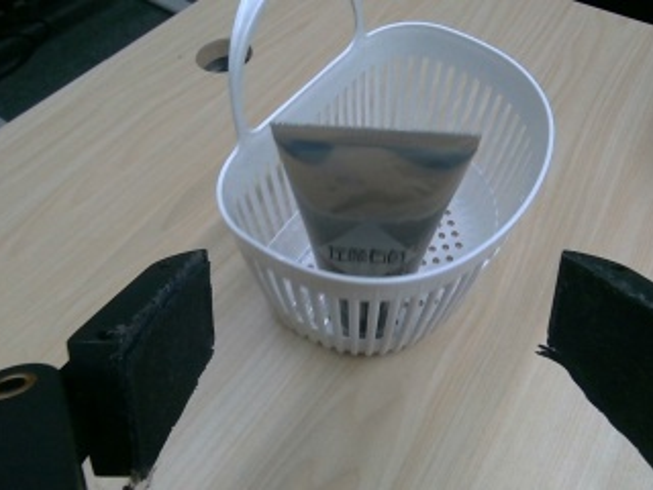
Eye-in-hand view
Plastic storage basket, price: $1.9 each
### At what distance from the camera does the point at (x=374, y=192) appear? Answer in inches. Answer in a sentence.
Its depth is about 5.9 in.

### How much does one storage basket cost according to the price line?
One storage basket costs $1.9.

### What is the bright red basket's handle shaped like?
The basket is white, with an arched handle.

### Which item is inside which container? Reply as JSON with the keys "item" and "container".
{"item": "tube", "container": "basket"}

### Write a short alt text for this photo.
Squeeze tube in a white plastic basket between gripper jaws

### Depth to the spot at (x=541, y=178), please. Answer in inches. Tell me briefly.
Depth: 6.7 in.

